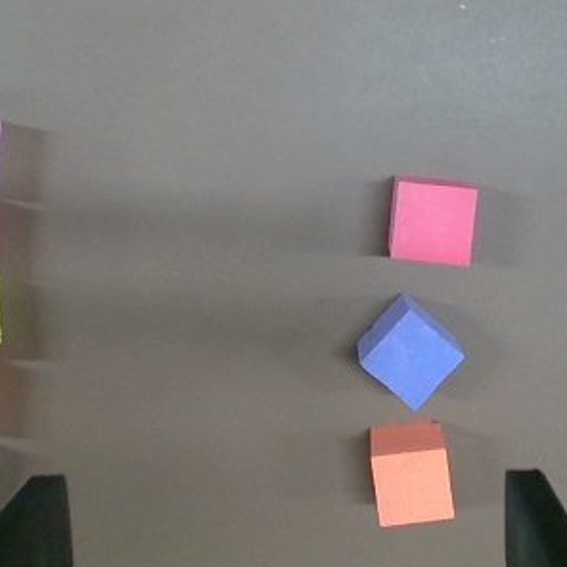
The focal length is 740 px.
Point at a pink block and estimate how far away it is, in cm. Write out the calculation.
Pixel: (433, 209)
Edges: (391, 216), (474, 225)
Size in pixels = √((474 - 391)² + (225 - 216)²) = 83 px
Physical size ≈ 6.3 cm
Depth = focal length · physical size / size in pixels = 740 · 6.3 / 83 = 56.2 cm
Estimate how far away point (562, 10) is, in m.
0.591
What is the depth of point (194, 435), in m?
0.642
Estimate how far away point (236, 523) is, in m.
0.652
